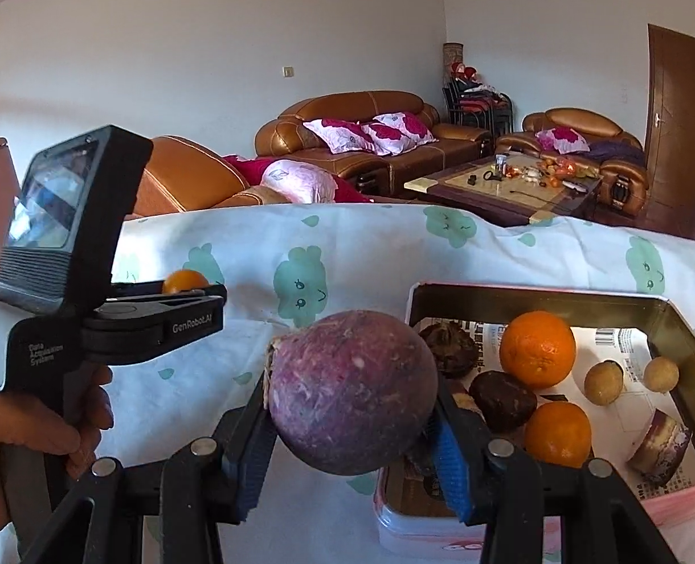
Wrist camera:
Operator: I'm trying to tell which is farther from the camera, the surface at (475, 387) or the surface at (373, 51).
Robot: My answer is the surface at (373, 51).
Operator: Range to the surface at (492, 400)?
Robot: I'd say 154 mm.
Operator: What's the camera's distance to the surface at (211, 366)?
Robot: Roughly 227 mm from the viewpoint.
Operator: distance from the surface at (475, 387) to the surface at (198, 465)?
Robot: About 139 mm, straight-line.
Operator: distance camera the surface at (576, 332)
Robot: The depth is 210 mm.
Operator: What's the distance from my viewpoint to the surface at (198, 465)?
Robot: 67 mm or so.
